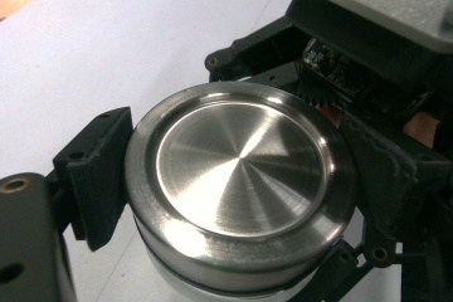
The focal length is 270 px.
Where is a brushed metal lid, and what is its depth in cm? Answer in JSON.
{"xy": [240, 166], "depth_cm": 8.1}
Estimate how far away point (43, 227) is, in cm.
5.6
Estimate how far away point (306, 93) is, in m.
0.126
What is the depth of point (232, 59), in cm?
14.3
